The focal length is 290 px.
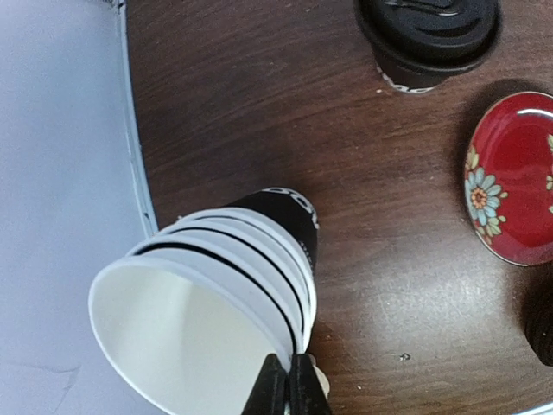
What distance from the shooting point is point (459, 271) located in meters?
0.240

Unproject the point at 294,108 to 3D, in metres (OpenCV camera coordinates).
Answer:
(0.009, -0.101, 0.261)

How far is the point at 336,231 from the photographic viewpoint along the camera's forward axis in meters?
0.270

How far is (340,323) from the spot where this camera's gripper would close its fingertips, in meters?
0.209

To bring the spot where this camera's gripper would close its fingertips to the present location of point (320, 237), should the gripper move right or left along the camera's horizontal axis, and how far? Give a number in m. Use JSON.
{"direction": "right", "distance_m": 0.034}

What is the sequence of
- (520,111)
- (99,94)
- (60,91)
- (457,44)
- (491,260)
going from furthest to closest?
1. (99,94)
2. (60,91)
3. (491,260)
4. (520,111)
5. (457,44)

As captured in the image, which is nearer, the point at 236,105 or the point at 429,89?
the point at 429,89

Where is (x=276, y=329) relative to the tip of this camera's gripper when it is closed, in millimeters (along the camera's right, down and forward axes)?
(-4, -18, -9)

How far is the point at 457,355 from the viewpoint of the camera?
0.828 feet

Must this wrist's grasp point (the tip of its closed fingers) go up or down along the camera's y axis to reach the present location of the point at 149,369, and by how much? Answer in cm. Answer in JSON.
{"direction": "down", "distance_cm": 1.9}

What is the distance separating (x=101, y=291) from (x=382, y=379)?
305mm

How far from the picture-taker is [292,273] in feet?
0.397

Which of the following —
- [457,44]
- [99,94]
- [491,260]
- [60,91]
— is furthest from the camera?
[99,94]

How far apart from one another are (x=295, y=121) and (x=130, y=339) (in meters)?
0.224

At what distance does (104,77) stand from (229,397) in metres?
0.426

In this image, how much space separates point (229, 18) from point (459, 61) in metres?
0.246

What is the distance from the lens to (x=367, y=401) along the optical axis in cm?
29.3

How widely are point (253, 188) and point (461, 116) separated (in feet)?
0.693

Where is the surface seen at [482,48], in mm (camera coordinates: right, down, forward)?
(107, -90, 113)

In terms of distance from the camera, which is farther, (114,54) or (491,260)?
(114,54)

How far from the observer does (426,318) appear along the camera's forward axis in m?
0.257

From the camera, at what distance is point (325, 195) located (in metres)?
0.267

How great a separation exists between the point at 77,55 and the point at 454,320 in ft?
1.841

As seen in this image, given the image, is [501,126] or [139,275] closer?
[139,275]

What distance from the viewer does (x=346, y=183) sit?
0.260 m

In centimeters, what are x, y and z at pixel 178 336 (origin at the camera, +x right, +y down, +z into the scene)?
(-5.3, 6.0, 13.0)

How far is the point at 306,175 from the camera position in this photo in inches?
10.60
